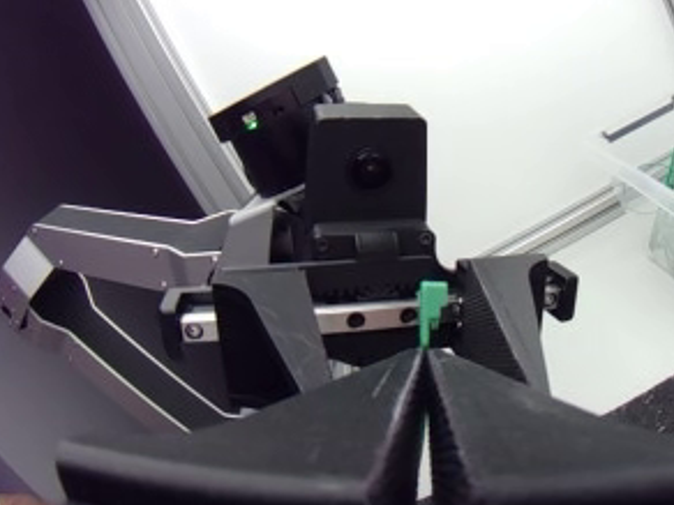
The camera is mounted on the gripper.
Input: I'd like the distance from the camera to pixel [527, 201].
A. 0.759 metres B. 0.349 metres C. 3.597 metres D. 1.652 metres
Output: A
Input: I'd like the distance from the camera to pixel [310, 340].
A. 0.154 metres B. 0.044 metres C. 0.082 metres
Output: A
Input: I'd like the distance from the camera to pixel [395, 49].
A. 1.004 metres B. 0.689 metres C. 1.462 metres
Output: B
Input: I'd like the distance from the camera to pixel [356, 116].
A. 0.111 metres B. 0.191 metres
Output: B
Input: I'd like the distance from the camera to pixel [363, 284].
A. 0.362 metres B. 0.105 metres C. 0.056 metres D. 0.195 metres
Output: D
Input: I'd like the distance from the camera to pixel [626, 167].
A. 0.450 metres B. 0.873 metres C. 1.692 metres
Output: A
